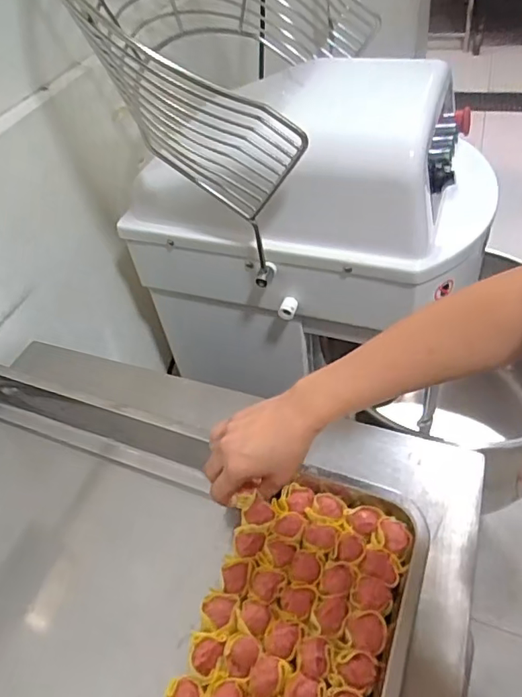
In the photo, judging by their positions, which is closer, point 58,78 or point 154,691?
point 154,691

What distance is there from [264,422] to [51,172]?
1.672ft

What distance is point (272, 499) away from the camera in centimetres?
52.0

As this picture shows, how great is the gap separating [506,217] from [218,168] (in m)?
1.548

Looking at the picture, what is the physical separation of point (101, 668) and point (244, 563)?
15.8 cm

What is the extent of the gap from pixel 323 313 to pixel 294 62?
43.8 cm

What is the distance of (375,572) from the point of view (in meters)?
0.468

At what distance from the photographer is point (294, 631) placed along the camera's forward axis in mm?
447

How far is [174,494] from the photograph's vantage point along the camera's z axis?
573 millimetres

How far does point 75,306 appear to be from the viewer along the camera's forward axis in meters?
0.831

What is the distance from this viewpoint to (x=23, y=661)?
0.529 m

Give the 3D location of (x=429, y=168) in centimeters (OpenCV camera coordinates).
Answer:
(20.9, -22.3, 63.2)

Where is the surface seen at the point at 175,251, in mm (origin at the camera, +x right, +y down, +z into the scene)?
(-127, -144, 767)

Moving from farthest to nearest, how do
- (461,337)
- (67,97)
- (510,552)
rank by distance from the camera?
(510,552)
(67,97)
(461,337)

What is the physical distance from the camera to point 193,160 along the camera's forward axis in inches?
23.58

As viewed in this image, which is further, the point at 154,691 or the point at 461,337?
the point at 154,691

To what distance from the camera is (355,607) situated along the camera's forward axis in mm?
452

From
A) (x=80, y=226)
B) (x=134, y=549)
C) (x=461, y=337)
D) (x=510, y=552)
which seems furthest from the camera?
(x=510, y=552)

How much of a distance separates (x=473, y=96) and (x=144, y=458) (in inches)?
96.00

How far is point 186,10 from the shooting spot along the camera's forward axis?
0.770m

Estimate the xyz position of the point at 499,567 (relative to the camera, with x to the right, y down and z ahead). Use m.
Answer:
(0.531, 0.483, 1.209)

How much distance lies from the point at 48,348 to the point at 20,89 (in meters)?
0.345

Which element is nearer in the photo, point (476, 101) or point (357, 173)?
point (357, 173)
